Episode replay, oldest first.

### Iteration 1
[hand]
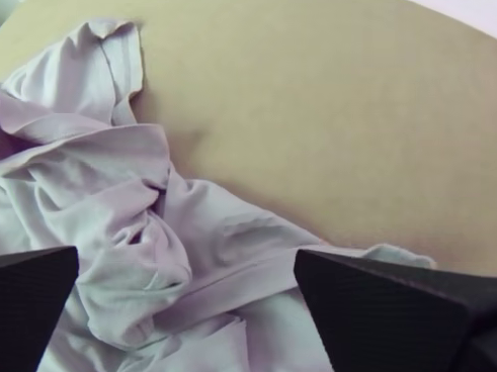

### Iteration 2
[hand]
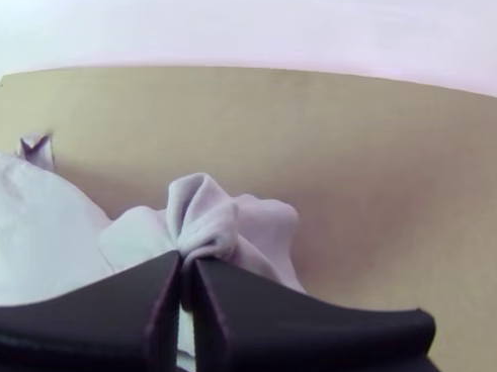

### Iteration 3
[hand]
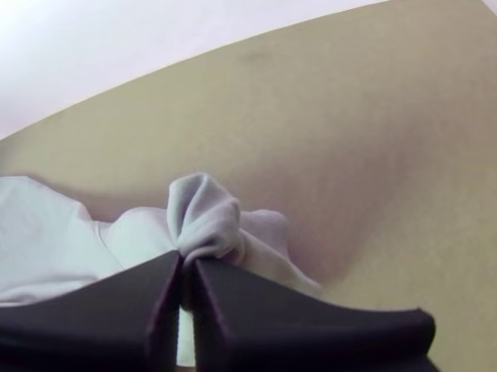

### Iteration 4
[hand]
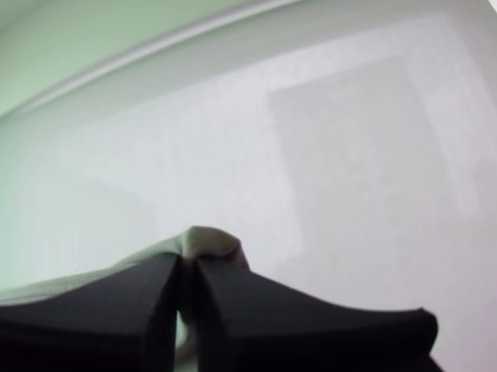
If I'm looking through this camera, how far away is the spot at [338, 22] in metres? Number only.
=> 0.664
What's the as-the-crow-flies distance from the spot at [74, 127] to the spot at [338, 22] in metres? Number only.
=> 0.666
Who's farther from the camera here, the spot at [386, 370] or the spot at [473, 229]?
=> spot at [473, 229]
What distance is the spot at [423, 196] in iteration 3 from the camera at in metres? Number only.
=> 0.250
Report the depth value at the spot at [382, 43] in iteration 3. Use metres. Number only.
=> 0.334
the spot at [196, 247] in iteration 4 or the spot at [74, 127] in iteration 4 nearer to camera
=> spot at [196, 247] in iteration 4
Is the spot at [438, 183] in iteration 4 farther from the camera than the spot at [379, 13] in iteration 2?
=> yes
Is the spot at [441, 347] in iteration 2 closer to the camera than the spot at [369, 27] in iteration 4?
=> yes
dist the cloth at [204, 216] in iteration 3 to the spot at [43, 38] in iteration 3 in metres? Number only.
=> 0.415
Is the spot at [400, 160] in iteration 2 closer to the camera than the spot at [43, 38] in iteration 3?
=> yes
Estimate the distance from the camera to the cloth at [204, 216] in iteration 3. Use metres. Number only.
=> 0.108
